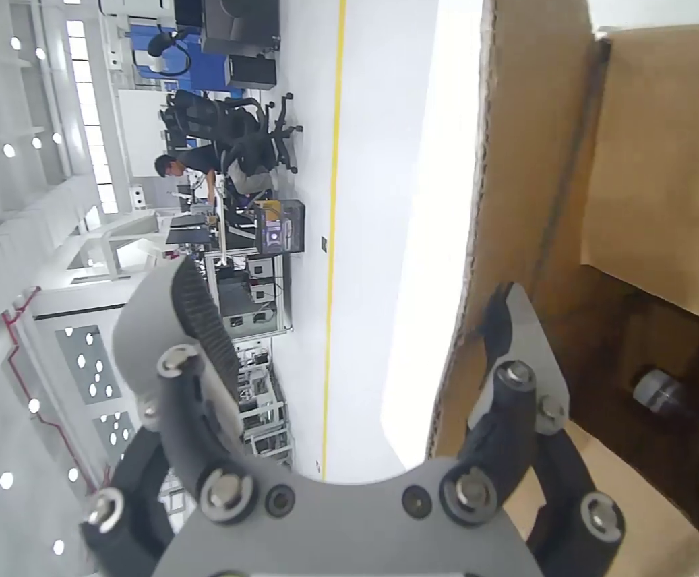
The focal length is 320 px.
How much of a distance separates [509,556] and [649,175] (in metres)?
0.170

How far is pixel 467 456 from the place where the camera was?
69mm

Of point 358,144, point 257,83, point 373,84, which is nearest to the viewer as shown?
point 373,84

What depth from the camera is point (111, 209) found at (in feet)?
19.887

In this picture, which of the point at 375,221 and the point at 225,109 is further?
the point at 225,109

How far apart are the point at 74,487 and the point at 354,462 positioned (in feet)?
22.076

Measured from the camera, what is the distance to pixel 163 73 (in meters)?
2.929

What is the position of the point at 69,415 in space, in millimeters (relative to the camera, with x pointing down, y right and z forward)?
(2354, -5161, 5775)

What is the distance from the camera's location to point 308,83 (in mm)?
2287

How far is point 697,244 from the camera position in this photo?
131 millimetres

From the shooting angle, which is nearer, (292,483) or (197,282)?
(292,483)

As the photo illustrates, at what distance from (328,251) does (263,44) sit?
6.637ft

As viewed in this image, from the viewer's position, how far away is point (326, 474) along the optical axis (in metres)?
3.474

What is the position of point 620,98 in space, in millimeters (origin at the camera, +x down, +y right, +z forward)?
(-87, 124, 134)

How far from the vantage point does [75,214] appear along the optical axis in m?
5.458

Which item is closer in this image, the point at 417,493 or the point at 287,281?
the point at 417,493

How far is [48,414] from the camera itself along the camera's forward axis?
5.585 metres

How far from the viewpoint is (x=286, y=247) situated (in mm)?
2868

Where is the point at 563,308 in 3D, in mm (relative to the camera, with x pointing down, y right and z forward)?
(13, 135, 199)

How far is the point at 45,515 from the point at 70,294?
3.718 metres

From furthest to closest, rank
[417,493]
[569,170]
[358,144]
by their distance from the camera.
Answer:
[358,144]
[569,170]
[417,493]

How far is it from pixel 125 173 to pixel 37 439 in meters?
4.901

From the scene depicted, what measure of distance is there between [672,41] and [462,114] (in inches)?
12.45
